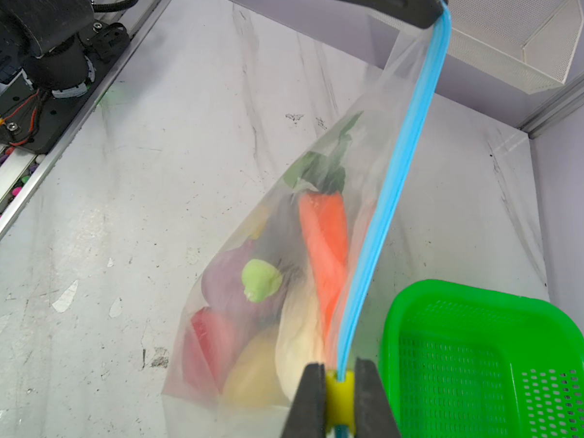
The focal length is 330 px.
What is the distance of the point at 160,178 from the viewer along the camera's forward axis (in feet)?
1.40

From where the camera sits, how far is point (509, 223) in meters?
0.52

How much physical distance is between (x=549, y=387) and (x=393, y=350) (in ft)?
0.78

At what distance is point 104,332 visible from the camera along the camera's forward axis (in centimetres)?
36.2

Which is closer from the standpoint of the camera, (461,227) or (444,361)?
(444,361)

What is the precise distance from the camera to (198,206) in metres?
0.42

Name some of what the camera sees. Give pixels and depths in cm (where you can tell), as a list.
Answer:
- yellow slider (339, 397): 8.6 cm
- carrot (325, 238)
- blue zipper (400, 152)

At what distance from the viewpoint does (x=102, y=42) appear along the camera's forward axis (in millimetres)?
459

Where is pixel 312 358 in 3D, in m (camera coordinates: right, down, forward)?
(0.009, 0.048, 0.125)

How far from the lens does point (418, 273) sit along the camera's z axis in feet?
1.48

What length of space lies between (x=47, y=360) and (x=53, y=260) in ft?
0.29

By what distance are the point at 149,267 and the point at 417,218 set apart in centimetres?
36.3

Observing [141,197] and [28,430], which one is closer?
[28,430]

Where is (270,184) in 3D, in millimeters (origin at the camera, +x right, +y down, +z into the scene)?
(-27, -46, 453)

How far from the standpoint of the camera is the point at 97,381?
348mm

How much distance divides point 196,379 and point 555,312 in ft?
1.35

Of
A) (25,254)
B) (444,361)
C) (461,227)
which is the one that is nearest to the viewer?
(25,254)

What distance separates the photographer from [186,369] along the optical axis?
36.4cm
